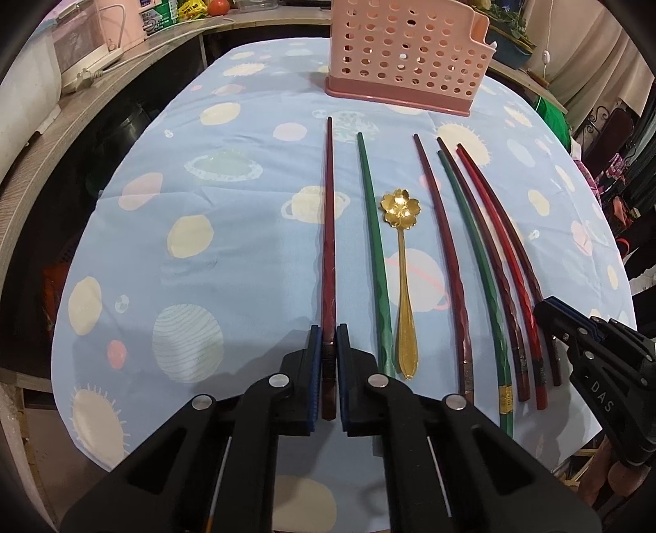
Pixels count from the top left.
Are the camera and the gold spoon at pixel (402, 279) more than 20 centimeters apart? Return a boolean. False
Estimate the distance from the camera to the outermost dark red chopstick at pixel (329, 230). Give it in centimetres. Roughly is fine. Around 15 centimeters.
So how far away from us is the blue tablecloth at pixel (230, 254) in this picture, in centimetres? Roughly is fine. Around 15 centimeters.
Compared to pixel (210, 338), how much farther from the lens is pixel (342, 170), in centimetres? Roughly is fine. Around 6 centimeters.
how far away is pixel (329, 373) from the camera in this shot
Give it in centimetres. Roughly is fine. Around 12 centimeters.
